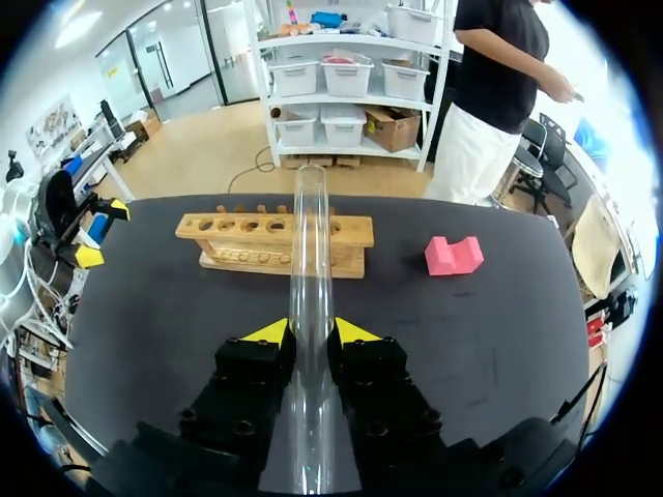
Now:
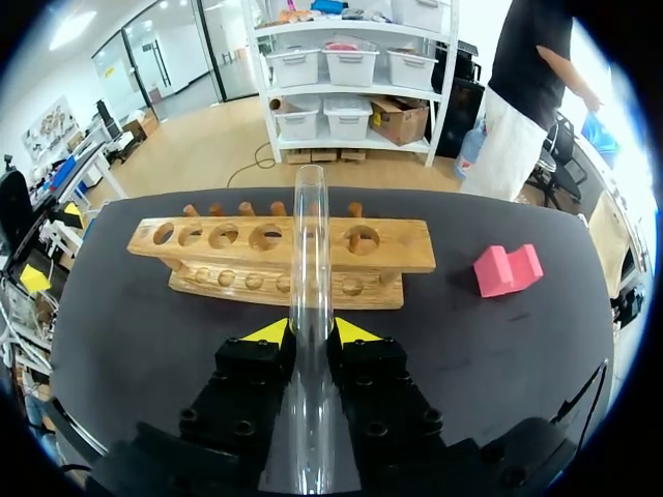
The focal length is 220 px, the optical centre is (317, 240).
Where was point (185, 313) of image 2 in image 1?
[211, 282]
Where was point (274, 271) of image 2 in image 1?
[277, 251]
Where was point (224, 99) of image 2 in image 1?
[225, 103]
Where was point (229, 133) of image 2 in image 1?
[230, 136]
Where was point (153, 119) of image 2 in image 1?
[156, 120]
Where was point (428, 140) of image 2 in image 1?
[420, 147]
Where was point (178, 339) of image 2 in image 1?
[205, 301]
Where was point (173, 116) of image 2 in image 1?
[175, 117]
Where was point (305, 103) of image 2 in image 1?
[303, 111]
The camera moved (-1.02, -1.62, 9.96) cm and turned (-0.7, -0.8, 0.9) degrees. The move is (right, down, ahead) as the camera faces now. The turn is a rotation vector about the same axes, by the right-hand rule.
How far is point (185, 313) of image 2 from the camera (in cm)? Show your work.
In image 1: (211, 282)
Lens distortion: too large to triangulate
Depth by eye ≈ 19.2 cm
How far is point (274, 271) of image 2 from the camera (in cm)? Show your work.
In image 1: (277, 251)
Lens distortion: small
Without the rotation = (277, 251) rotated by (0.7, 0.8, -0.9) degrees = (280, 249)
Shift in y = 249 - 271 = -22 px
Pixels from centre = 249 - 240 = 9 px
Depth = (focal length · move down - pixels from centre · move ahead) / shift = (220 · (-1.62) - 9 · 9.96) / (-22) = (-356.4 - 89.64) / (-22) = -446.04 / (-22) = 20.3 cm
